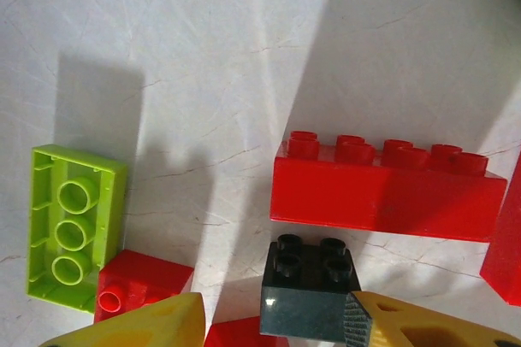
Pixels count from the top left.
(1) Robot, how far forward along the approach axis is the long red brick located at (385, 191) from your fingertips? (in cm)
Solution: 1.5 cm
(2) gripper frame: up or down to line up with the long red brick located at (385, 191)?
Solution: Up
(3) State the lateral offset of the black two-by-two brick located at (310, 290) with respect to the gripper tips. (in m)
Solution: Right 0.011 m
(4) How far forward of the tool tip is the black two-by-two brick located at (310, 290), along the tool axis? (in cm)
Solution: 1.1 cm
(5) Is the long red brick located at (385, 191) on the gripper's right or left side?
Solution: Right
